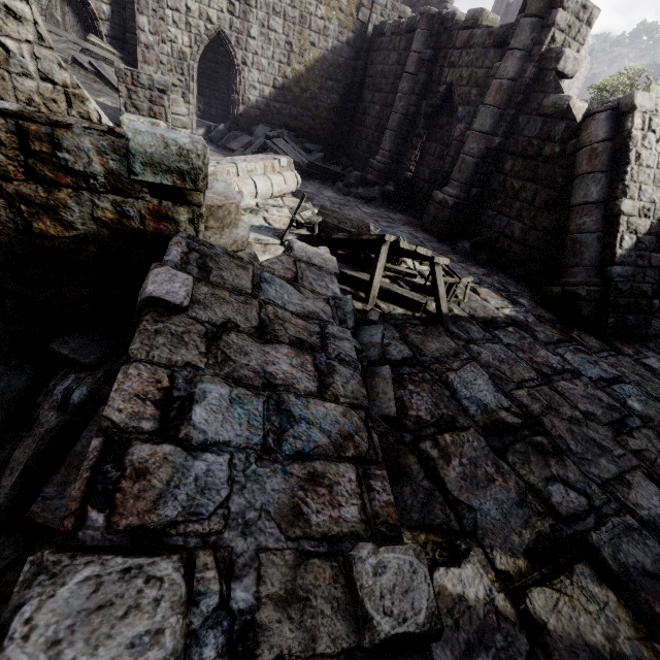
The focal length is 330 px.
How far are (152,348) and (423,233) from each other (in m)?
10.5

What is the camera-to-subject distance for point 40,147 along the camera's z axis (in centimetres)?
185

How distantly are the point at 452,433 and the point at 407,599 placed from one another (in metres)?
2.52

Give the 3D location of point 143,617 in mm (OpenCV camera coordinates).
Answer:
(-490, 756, 869)

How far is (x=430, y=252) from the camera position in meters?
5.65

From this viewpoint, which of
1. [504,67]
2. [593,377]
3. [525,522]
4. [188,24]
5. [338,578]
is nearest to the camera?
[338,578]

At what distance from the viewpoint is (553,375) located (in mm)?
5051

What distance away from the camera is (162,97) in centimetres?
948

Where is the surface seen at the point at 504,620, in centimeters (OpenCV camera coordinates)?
(118, 197, 223)

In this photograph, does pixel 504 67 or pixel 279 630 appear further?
pixel 504 67

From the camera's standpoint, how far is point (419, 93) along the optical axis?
39.4 ft

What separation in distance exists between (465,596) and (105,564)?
241cm

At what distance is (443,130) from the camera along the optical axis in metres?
11.5

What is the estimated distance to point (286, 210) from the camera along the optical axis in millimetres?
9000

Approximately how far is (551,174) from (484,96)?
131 inches

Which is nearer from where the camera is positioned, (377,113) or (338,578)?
(338,578)

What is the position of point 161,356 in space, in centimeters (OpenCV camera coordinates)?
(-74, 12, 145)

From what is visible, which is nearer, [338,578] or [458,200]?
[338,578]

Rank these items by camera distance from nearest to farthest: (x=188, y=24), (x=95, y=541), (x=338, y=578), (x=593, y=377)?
(x=95, y=541) < (x=338, y=578) < (x=593, y=377) < (x=188, y=24)

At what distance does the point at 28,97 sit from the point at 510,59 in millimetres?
10551

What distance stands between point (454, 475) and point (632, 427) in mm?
3209

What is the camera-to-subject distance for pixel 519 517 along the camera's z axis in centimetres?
292

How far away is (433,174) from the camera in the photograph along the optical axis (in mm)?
12008
